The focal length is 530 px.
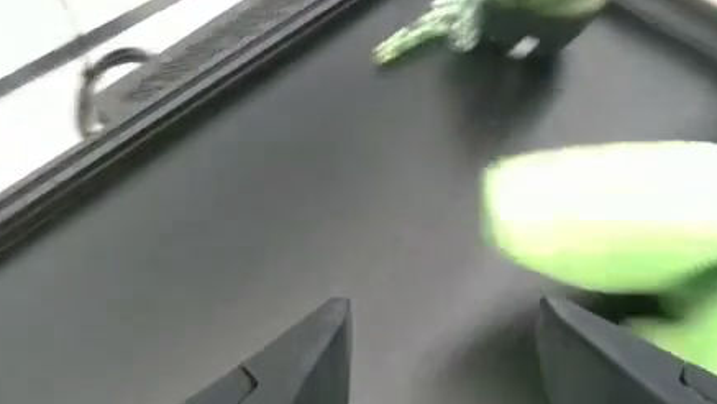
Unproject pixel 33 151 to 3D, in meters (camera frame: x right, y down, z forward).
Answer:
(-0.826, -0.125, 1.423)

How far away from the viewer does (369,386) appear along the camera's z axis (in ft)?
0.96

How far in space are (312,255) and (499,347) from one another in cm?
12.9

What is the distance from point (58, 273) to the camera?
1.082 feet

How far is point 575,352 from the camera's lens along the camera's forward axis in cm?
8.4

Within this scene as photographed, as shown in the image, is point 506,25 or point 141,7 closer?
point 506,25

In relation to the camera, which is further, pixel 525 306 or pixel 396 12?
pixel 396 12

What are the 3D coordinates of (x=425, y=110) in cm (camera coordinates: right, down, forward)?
(5.3, -7.0, 41.3)

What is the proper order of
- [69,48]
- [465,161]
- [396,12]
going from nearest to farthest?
1. [465,161]
2. [396,12]
3. [69,48]

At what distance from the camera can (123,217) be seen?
353 mm

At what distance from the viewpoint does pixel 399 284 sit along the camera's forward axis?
330 mm

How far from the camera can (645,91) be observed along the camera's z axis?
1.420 ft

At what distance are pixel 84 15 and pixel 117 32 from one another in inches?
5.15

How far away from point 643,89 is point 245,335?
14.68 inches

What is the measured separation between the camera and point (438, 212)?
36.0 centimetres

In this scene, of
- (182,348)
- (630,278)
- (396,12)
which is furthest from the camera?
(396,12)

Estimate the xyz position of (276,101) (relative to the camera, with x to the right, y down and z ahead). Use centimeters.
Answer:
(-6.1, -7.6, 41.4)

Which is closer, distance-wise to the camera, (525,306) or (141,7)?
(525,306)

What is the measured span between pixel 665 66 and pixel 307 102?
1.028 ft

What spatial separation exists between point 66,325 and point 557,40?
1.301ft

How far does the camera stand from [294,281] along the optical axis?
329 millimetres

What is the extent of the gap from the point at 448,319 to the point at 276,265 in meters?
0.11

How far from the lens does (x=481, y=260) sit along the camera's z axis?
1.115 feet
